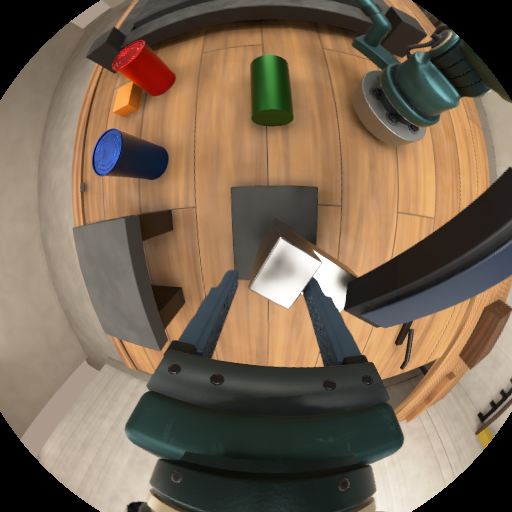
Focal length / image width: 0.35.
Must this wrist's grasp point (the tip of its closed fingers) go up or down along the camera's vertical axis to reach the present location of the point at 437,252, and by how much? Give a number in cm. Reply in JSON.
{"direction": "up", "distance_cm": 2.6}

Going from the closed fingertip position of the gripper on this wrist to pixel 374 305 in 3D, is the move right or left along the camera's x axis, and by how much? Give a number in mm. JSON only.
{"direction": "right", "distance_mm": 90}

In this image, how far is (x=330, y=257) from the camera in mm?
196

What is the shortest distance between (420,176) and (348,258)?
0.838 feet

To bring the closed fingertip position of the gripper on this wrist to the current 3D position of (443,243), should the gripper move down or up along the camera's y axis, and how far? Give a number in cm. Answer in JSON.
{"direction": "up", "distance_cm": 3.2}

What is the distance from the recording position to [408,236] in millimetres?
284

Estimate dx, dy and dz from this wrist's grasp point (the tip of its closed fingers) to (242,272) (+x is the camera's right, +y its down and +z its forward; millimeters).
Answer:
(-38, 5, 147)

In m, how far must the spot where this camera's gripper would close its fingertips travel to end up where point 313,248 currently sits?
0.056

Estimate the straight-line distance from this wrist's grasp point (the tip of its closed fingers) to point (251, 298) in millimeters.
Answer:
194

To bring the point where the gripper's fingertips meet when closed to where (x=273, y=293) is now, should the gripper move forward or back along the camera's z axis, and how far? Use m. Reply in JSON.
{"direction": "back", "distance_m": 0.024}

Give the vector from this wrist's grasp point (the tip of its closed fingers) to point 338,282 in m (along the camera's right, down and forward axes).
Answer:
(0.076, 0.005, 0.017)

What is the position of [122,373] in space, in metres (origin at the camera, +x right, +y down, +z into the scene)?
(-1.838, 1.618, 1.623)

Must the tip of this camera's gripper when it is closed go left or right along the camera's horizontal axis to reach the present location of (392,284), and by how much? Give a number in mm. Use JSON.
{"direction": "right", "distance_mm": 93}

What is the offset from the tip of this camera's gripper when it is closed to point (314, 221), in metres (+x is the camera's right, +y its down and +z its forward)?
(0.080, -0.079, 0.111)

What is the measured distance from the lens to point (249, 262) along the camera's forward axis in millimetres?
306

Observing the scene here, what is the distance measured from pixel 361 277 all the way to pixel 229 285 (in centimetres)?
12.6

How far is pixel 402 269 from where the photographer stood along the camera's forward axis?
0.108 m

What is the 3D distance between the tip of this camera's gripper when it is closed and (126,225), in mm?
174

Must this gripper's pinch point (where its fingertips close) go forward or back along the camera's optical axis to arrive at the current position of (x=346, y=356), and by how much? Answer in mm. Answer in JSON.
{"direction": "back", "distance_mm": 98}

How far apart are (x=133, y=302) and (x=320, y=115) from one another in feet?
1.375
